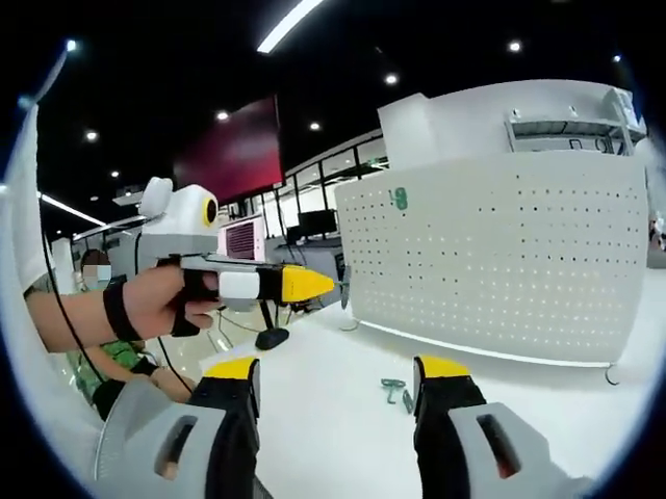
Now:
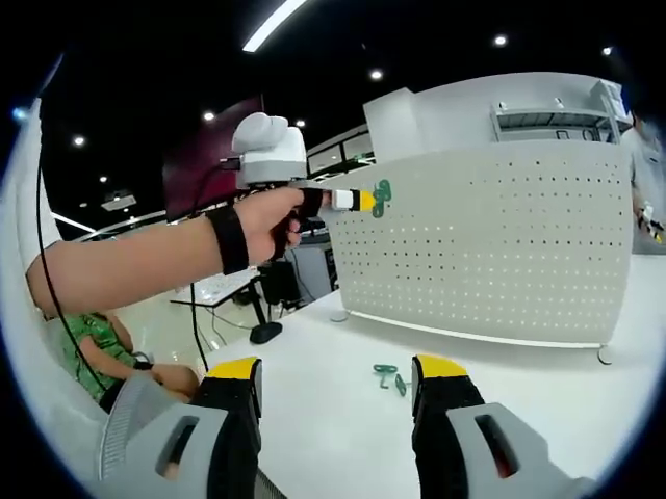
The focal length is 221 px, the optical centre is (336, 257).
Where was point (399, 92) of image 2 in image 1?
[413, 97]
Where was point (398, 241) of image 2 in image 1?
[412, 252]
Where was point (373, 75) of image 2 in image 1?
[387, 79]
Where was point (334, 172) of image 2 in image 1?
[347, 175]
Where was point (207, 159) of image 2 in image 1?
[220, 159]
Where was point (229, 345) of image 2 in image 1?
[235, 348]
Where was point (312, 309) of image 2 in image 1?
[321, 316]
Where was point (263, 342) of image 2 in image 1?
[269, 348]
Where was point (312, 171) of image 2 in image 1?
[325, 174]
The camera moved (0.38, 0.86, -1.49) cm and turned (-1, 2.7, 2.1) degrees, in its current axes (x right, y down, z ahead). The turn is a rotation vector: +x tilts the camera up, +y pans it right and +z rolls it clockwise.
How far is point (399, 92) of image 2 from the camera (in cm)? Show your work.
Match in image 1: (413, 97)
Lens distortion: too large to triangulate
Depth by eye ~ 218.8 cm
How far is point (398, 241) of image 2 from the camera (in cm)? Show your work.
Match in image 1: (412, 252)
Lens distortion: small
Without the rotation = (412, 252) rotated by (1, -2.7, -2.1) degrees = (400, 246)
Shift in y = 246 - 241 = 5 px, too small to triangulate
Depth by eye ~ 44.8 cm
